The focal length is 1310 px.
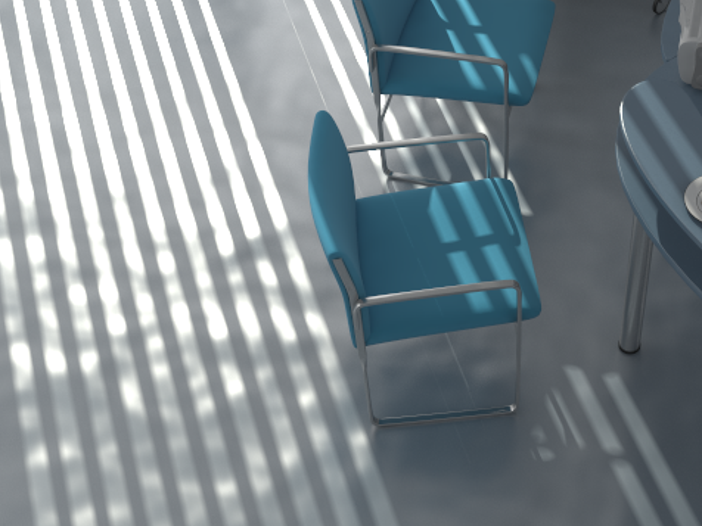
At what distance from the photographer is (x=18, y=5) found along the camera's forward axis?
4846 mm

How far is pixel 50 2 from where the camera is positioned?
4.85m

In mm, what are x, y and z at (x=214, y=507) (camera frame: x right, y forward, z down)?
(-342, 3419, 623)

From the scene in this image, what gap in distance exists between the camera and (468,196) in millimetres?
3491

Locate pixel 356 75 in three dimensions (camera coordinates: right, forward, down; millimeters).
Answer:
(19, 4459, -637)

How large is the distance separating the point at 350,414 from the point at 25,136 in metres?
1.57

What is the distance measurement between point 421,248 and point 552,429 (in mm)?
604

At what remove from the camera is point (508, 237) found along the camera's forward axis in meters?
3.39

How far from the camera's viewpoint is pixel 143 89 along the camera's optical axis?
14.8 ft

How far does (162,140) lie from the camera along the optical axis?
4.32m

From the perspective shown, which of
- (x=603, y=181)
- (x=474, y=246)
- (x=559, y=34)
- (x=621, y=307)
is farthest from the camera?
(x=559, y=34)

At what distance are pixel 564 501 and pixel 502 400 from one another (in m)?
0.35

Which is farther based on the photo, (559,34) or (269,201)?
(559,34)

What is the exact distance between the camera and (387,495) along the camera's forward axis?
11.1ft

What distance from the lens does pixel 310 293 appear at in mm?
3851

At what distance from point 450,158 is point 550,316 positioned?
2.32 feet

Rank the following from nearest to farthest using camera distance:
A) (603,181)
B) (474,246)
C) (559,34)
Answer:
(474,246) < (603,181) < (559,34)

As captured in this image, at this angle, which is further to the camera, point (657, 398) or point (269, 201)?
point (269, 201)

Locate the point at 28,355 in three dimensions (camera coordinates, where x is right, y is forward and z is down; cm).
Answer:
(-89, 379, 26)

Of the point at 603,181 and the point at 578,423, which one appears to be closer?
the point at 578,423

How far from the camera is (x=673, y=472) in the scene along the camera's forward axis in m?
3.35

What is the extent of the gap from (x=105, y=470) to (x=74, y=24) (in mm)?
1882

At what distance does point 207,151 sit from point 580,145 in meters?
1.20
